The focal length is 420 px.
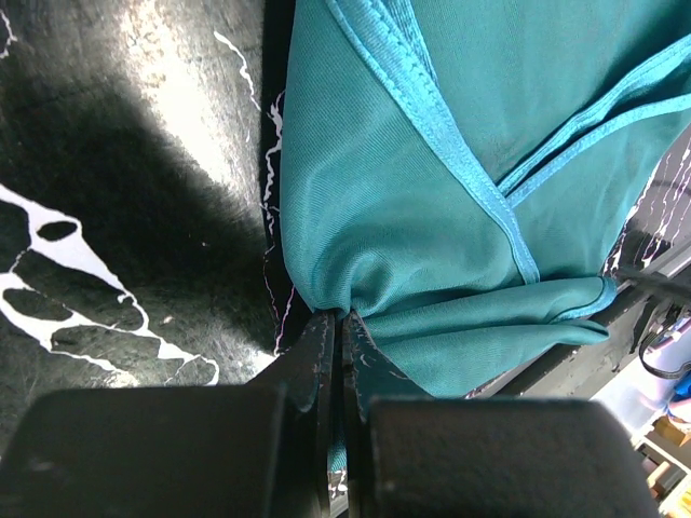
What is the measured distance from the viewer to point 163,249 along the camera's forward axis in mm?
109

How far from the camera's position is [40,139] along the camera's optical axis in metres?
0.084

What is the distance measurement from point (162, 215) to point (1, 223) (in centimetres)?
3.2

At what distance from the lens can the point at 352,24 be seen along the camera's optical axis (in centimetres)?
10.4

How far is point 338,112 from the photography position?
0.112 metres

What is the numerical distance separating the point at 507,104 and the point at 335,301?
9.6 cm

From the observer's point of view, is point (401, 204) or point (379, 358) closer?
point (379, 358)

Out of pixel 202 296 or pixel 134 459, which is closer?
pixel 134 459

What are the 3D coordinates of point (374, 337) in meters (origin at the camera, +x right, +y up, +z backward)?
(0.007, -0.020, -0.112)

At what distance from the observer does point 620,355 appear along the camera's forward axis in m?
0.414

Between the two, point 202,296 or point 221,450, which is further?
point 202,296

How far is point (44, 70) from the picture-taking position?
0.079 m

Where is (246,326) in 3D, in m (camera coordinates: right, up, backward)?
(-0.033, -0.021, -0.137)

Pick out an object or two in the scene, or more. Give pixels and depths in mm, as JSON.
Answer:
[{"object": "napkin", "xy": [432, 216], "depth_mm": 152}]

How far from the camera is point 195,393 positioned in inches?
1.33

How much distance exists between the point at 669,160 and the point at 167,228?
0.988 feet

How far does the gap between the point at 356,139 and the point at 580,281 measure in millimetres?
164

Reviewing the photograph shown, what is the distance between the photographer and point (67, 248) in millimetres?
96
